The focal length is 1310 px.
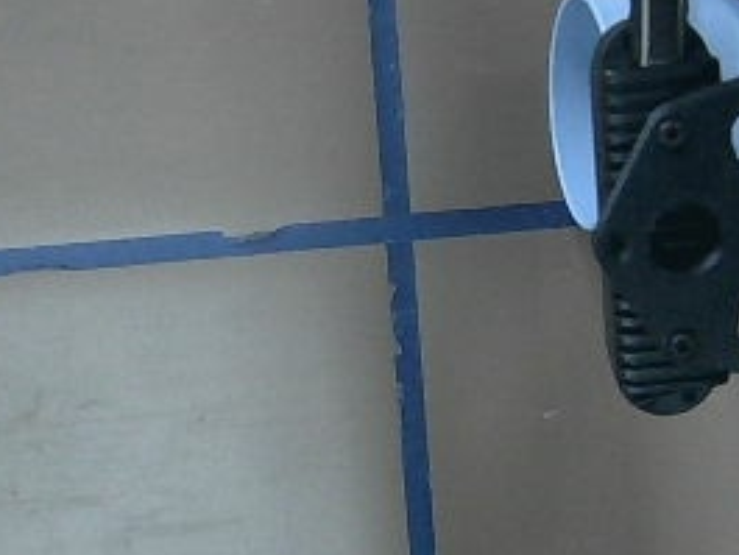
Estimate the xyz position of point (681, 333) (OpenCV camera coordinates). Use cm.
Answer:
(6.6, 1.2, 27.6)

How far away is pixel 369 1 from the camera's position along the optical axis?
46.5 centimetres

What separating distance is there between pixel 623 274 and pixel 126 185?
245 mm

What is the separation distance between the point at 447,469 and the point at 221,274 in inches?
4.35

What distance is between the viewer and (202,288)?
474mm

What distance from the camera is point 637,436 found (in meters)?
0.484

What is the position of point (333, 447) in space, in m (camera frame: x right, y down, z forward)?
(-0.013, 0.063, 0.481)

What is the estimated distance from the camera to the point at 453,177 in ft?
1.550

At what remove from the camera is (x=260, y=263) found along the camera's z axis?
47.4cm

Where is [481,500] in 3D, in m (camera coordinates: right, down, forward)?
(0.042, 0.084, 0.485)

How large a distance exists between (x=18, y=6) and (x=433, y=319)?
18.4 cm

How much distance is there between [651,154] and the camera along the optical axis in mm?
262

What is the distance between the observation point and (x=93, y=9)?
1.519ft

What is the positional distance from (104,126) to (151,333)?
7.6 centimetres

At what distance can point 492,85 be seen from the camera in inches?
18.49

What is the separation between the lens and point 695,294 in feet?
0.892

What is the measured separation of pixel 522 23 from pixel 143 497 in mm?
220

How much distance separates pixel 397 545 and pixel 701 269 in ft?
0.804
